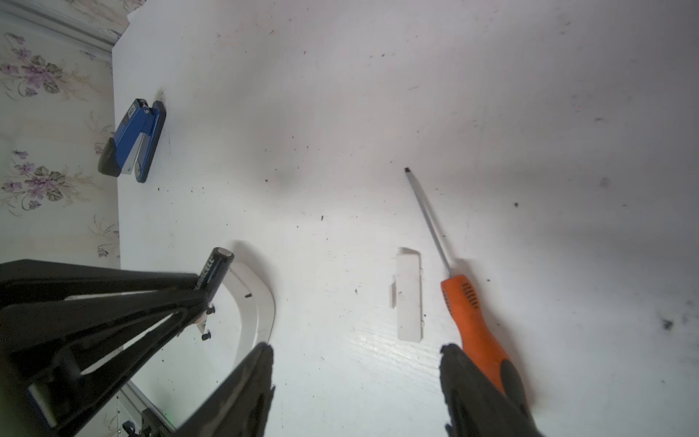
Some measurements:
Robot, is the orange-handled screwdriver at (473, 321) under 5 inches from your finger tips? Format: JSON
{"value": true}
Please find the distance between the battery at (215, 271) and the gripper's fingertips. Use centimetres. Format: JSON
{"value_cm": 11.6}
